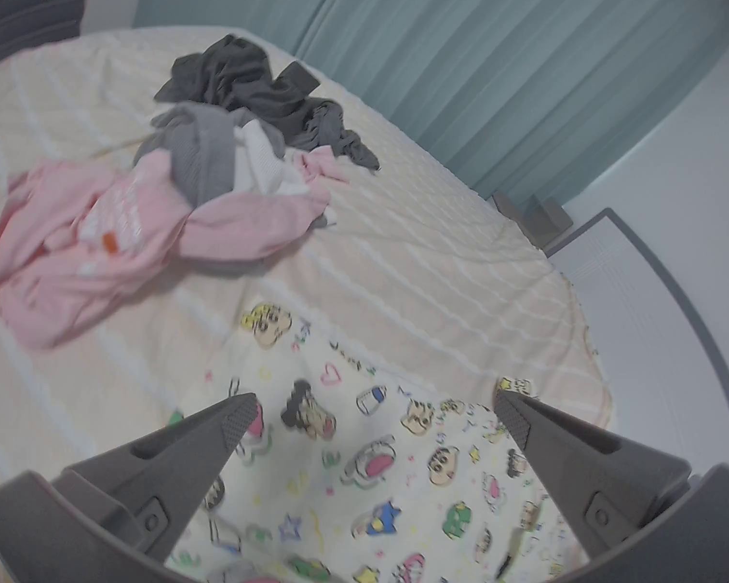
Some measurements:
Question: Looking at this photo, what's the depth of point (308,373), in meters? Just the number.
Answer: 0.233

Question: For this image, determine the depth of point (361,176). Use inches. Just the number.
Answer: 20.4

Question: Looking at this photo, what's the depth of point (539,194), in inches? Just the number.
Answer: 49.2

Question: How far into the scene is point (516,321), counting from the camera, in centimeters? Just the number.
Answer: 51.8

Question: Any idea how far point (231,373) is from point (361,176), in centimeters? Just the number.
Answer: 46.8

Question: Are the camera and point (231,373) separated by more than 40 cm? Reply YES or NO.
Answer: NO

